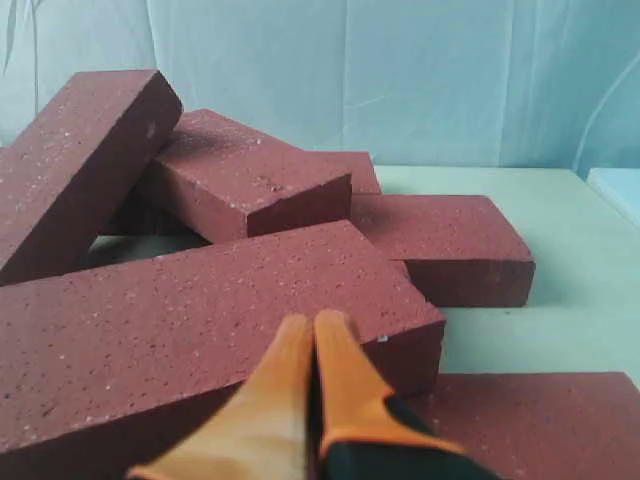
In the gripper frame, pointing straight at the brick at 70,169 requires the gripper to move down.
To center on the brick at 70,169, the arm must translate left.
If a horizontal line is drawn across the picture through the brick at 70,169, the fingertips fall below it.
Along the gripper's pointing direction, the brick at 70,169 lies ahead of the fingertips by 282 mm.
